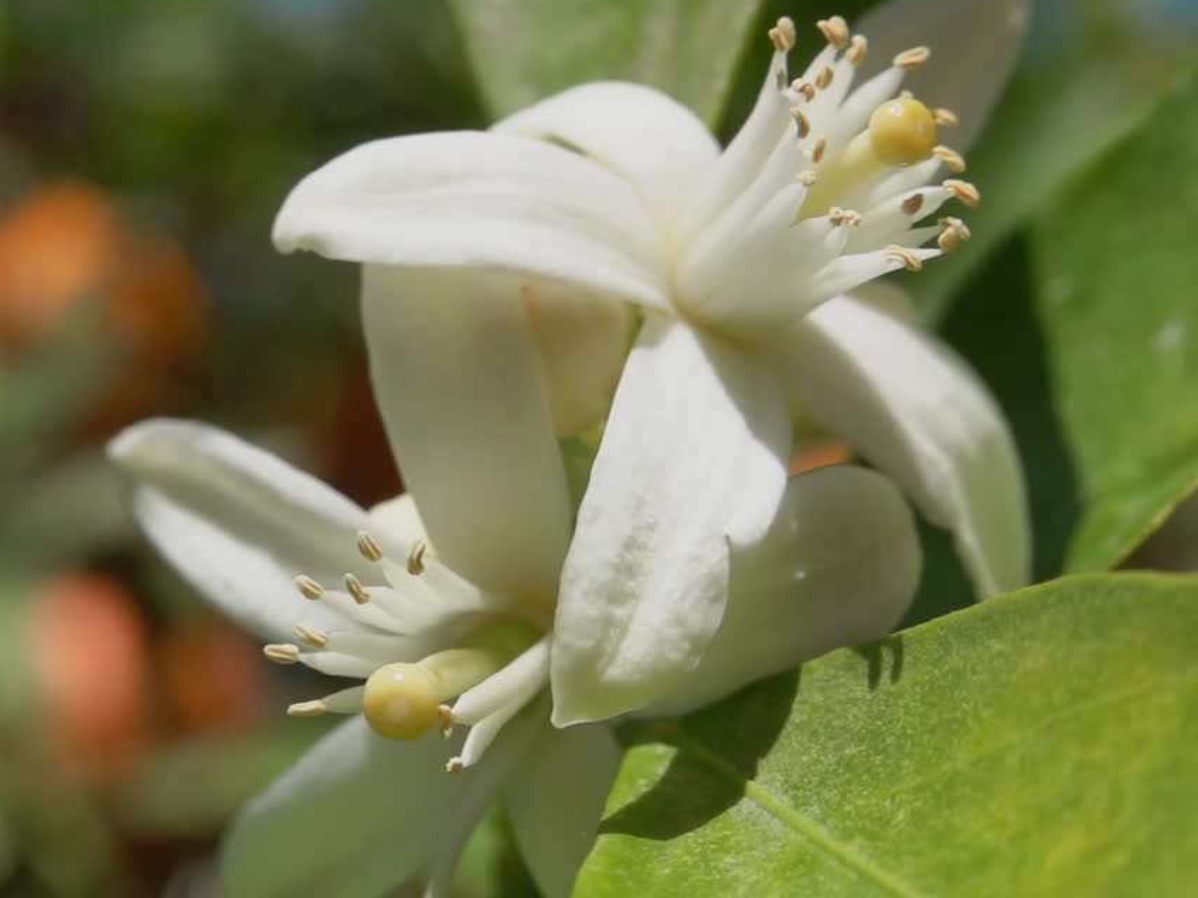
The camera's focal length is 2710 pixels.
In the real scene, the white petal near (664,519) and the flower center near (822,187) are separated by 22 mm, point to point.
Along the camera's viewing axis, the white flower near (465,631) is 112 mm out.
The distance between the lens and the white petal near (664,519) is 101 mm.
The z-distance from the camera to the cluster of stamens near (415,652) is 113 mm.
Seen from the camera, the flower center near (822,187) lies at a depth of 115 mm.
